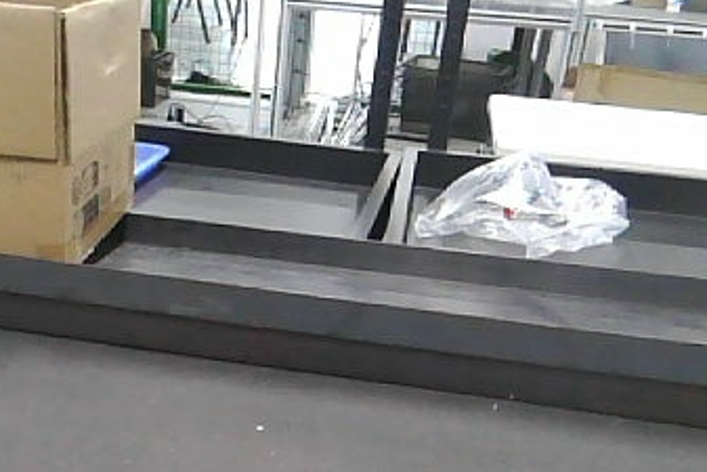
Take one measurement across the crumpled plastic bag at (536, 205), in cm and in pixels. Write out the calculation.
Physical span ≈ 27.8 cm
Edge pixels: (442, 192), (627, 219)
Span in pixels = sqrt((627 - 442)^2 + (219 - 192)^2) = 187 px
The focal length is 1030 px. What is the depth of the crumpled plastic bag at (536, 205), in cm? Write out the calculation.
Distance = focal length * physical span / span in pixels = 1030 * 27.8 / 187 = 153.1 cm
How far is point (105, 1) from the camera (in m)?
0.981
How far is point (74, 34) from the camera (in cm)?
91.1
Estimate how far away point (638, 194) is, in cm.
181.0
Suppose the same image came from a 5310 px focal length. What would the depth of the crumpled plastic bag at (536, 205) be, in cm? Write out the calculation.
Distance = focal length * physical span / span in pixels = 5310 * 27.8 / 187 = 789.4 cm
